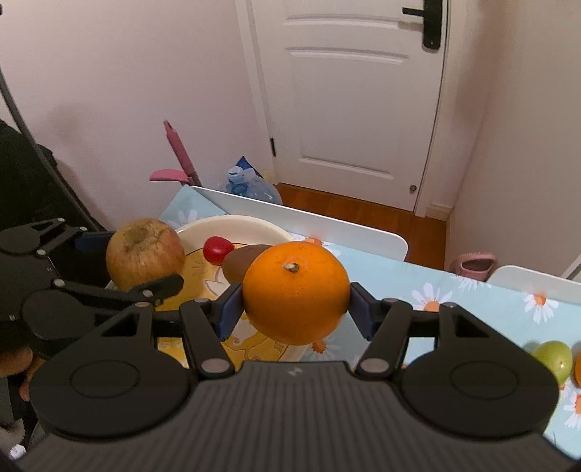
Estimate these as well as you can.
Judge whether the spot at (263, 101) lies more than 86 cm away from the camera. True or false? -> True.
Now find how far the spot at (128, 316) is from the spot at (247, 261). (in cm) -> 17.5
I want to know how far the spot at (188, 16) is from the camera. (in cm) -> 68.1
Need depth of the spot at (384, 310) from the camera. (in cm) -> 9.9
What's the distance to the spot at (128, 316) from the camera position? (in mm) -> 77
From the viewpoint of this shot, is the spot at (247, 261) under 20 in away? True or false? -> True.
